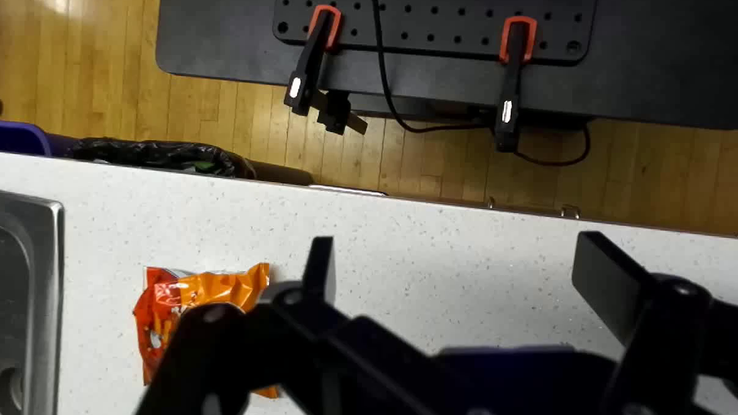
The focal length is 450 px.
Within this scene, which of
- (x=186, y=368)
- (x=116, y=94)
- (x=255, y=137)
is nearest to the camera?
(x=186, y=368)

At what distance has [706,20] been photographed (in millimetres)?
364

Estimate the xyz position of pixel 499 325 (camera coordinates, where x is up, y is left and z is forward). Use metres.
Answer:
(-0.095, -0.105, 0.359)

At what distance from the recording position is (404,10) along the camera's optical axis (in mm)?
417

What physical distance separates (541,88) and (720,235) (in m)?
0.179

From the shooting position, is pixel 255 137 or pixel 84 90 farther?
pixel 84 90

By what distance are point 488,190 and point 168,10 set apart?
3.104ft

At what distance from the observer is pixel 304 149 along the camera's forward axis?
53.74 inches

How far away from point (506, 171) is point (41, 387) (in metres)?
1.077

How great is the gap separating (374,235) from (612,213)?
3.282 feet

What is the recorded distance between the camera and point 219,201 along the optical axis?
414mm

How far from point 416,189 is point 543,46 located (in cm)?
89.7

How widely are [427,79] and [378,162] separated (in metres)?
0.886

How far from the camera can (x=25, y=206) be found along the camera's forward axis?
0.466m

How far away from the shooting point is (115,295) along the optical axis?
0.448m

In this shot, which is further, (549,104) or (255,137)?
(255,137)

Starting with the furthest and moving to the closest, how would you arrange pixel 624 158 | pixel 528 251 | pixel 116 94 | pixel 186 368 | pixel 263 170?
pixel 116 94, pixel 624 158, pixel 263 170, pixel 528 251, pixel 186 368

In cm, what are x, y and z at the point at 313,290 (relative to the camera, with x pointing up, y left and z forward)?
(-2.2, 1.4, 11.7)

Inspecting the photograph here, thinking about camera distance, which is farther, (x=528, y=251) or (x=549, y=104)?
(x=549, y=104)

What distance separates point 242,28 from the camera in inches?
18.24

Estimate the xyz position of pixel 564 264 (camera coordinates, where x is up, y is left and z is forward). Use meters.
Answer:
(-0.044, -0.151, 0.344)

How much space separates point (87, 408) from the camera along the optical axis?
464mm

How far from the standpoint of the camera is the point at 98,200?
44.7cm
